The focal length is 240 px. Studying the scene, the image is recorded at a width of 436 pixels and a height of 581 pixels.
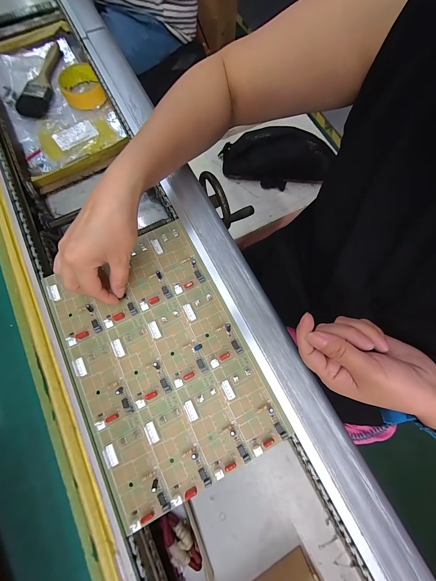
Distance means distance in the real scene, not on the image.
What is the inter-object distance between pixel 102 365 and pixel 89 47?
0.513 metres

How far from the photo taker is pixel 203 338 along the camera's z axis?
0.279 meters

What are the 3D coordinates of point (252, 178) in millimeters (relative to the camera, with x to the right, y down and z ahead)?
(89, -287, 610)

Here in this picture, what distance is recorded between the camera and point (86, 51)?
405 millimetres

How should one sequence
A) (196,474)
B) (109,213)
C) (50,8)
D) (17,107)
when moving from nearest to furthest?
(109,213)
(196,474)
(17,107)
(50,8)

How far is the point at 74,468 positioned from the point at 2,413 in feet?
0.317

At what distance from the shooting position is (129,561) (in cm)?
21.9

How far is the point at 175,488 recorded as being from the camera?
236 mm

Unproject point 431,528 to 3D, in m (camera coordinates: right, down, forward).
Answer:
(1.050, 1.175, 1.171)

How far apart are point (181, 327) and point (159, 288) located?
0.056 metres

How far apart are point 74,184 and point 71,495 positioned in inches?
18.68

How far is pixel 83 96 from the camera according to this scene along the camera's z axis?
456mm

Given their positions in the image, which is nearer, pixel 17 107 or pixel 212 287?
pixel 212 287

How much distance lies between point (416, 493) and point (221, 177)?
1919 mm

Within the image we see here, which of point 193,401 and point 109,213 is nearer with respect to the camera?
point 109,213

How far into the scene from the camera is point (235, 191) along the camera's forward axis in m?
0.610

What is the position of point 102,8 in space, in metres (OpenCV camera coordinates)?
(-0.304, -0.744, 0.626)

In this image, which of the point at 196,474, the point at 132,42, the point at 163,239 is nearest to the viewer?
the point at 196,474

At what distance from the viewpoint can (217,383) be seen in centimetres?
26.5

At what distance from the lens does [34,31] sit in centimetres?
50.0

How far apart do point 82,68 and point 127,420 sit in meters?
0.647

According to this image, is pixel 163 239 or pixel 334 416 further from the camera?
pixel 163 239

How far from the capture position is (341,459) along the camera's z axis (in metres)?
0.236
